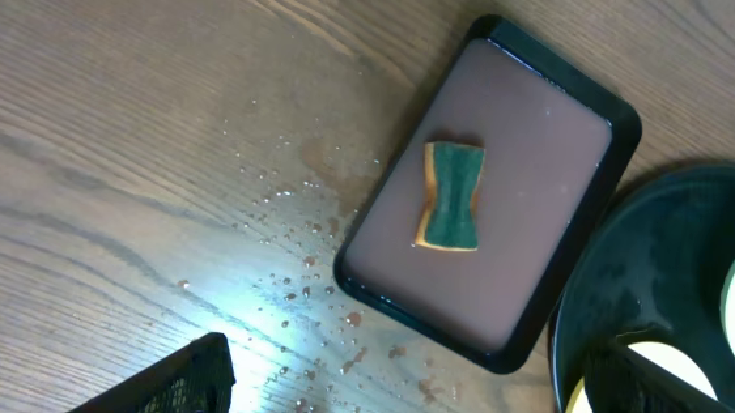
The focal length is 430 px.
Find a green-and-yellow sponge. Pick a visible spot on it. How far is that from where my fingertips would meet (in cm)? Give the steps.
Where the fingertips would meet: at (405, 357), depth ≈ 9.5 cm
Green-and-yellow sponge: at (449, 196), depth ≈ 36.8 cm
Ahead = object depth − fingertip depth = 36.8 − 9.5 = 27.3 cm
Right of the fingertips ≈ 3.5 cm
Down from the fingertips ≈ -4.3 cm
Total distance = √(ahead² + right² + down²) = √(27.3² + 3.5² + (-4.3)²) = 27.9 cm
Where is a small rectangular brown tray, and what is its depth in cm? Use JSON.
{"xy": [513, 167], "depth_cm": 40.3}
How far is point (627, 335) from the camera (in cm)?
42.0
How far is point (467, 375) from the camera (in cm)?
39.6
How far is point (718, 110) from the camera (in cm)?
44.7
